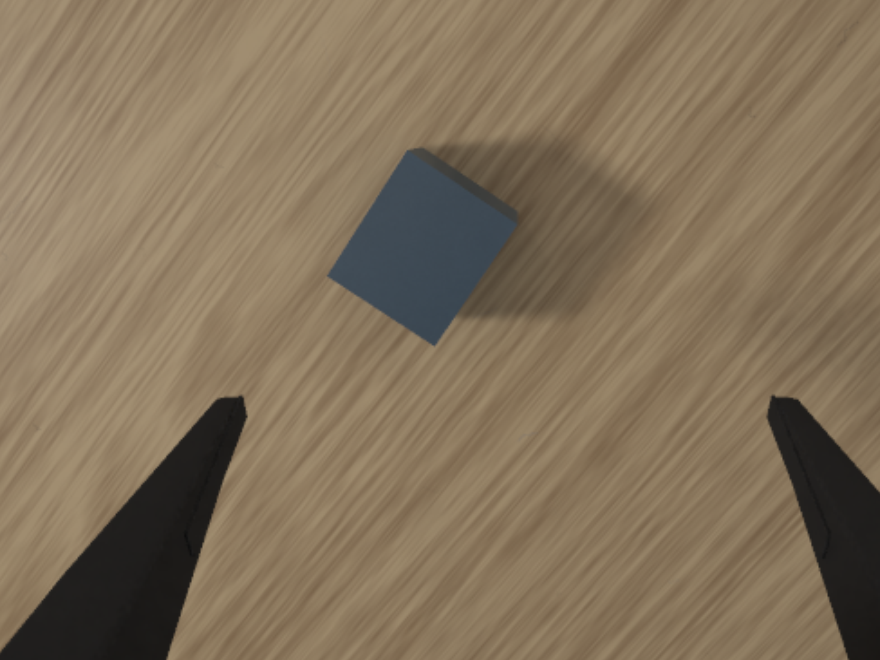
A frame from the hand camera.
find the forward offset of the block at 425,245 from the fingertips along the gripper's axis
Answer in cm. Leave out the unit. 6.4
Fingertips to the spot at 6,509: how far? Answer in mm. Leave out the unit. 193
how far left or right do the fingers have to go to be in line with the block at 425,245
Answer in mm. left by 20
